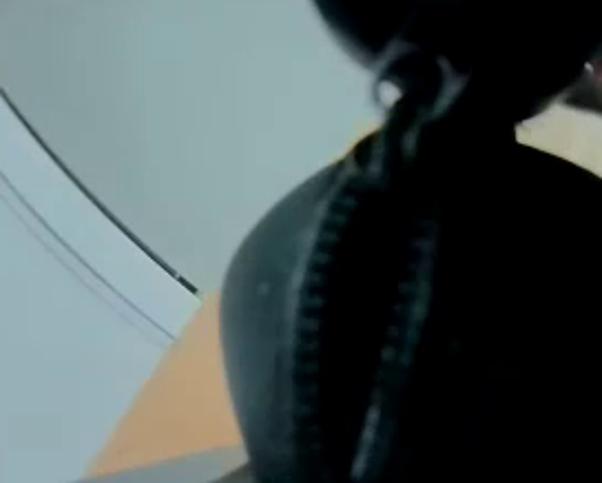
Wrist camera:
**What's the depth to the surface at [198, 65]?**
39 inches

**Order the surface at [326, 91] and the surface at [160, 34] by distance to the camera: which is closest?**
the surface at [160, 34]

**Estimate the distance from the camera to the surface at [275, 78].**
42 inches

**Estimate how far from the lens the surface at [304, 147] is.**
42 inches

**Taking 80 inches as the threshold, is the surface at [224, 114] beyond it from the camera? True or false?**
false

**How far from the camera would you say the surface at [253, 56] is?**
41 inches

